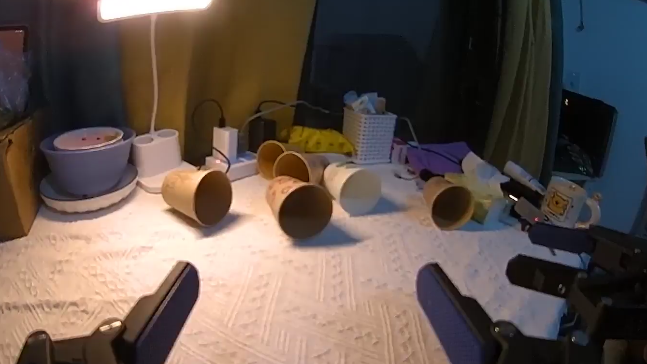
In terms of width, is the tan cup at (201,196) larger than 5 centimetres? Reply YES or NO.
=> YES
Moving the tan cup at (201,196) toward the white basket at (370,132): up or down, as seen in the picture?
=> up
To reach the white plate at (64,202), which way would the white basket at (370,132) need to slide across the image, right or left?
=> left
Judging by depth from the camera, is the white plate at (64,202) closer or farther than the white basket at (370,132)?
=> closer
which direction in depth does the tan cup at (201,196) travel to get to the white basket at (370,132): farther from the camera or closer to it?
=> farther
